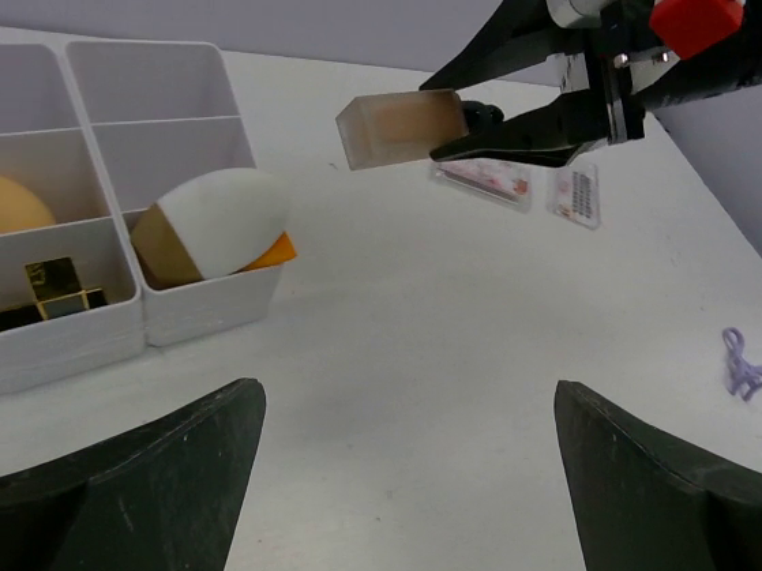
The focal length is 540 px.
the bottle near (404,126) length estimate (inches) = 2.9
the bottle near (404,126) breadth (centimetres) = 3.8
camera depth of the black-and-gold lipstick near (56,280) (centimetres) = 28.3
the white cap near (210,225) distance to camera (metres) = 0.329
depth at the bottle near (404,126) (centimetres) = 29.8
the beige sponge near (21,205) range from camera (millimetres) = 309
